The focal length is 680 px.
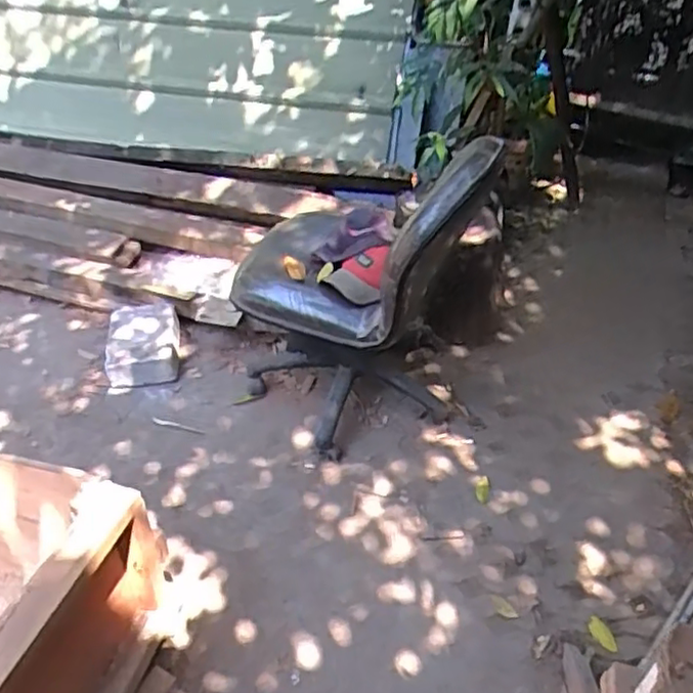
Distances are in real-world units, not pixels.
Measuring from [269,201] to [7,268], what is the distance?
0.907 meters

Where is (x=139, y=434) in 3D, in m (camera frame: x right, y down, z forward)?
(-0.567, 0.243, 1.869)

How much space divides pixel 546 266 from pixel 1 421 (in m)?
1.881

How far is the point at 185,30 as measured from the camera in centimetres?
259.0

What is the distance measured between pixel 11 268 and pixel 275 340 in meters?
0.924

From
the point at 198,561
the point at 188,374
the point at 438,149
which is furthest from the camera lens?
the point at 438,149

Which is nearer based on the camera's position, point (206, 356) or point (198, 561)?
point (198, 561)

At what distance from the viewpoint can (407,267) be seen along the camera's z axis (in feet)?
4.722

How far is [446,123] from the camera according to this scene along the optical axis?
2.277 metres

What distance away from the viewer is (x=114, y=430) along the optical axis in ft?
6.184

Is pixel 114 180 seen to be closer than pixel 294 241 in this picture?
No

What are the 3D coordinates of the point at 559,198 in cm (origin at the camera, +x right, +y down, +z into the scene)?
(85.1, -58.8, 275.3)

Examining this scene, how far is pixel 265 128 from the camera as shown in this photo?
261.9cm

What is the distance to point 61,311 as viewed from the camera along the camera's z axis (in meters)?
2.238

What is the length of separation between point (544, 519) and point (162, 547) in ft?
2.985

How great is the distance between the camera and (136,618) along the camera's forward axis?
1.306 metres

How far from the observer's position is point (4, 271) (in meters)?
2.285

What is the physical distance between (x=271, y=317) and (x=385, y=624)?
0.765 meters

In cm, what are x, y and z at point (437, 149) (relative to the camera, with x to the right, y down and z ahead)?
(29.7, -63.3, 225.3)

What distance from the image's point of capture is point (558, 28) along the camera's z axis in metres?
2.307

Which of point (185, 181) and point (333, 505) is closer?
point (333, 505)

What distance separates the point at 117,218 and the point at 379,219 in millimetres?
1010

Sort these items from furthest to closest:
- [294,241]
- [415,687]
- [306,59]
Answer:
1. [306,59]
2. [294,241]
3. [415,687]
